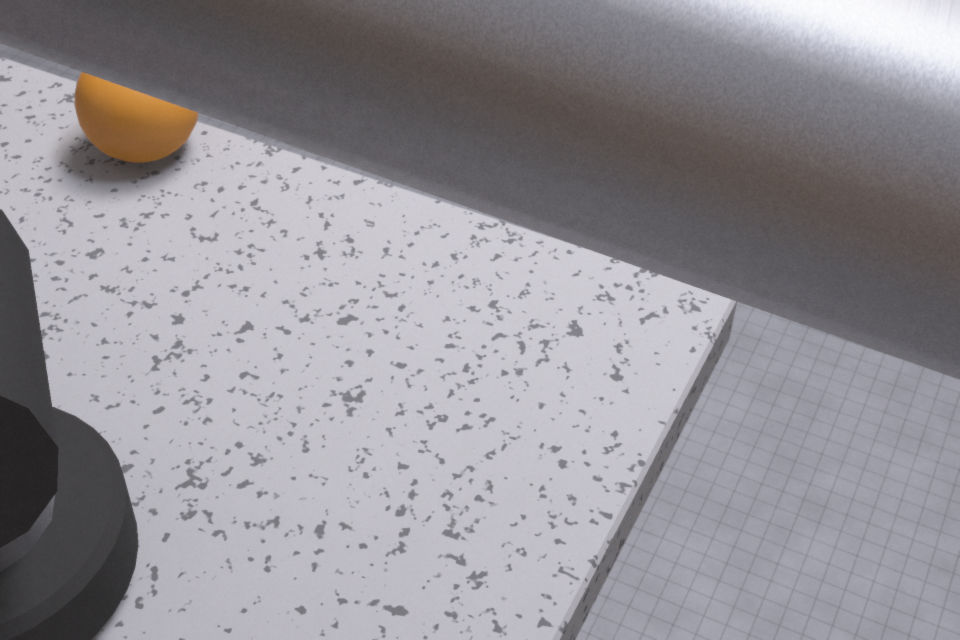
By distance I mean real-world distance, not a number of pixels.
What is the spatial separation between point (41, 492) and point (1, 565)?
58 mm

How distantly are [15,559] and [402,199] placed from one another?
273 millimetres

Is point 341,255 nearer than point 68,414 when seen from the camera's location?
No

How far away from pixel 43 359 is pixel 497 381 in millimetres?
206

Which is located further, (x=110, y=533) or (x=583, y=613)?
(x=583, y=613)

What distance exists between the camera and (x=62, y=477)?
0.480 m

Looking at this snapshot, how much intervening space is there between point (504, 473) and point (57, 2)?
1.056 ft

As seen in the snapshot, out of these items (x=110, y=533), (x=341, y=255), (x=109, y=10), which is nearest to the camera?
(x=109, y=10)

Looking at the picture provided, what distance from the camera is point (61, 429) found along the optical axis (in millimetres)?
496

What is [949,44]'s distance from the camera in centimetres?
21.6

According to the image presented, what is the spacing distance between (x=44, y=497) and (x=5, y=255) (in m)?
0.080

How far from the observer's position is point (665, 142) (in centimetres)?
22.1

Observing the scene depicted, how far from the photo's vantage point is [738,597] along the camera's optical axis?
129.4 centimetres

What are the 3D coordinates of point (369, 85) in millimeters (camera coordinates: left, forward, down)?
(19, 232, -41)

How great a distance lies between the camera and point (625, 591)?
1297 millimetres

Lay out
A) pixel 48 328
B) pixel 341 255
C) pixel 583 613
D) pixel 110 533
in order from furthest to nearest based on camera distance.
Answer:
pixel 341 255
pixel 48 328
pixel 583 613
pixel 110 533

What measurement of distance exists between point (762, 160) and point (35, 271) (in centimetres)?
46.7

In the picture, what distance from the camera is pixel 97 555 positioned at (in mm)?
457

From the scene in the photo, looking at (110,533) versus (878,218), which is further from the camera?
(110,533)

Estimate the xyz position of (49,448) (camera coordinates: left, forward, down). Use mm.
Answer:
(129, 396, 38)

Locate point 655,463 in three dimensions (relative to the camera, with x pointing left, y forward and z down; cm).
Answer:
(-7.2, 54.5, 5.9)

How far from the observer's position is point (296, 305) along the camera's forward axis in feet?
1.959

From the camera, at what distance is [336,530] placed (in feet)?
1.666
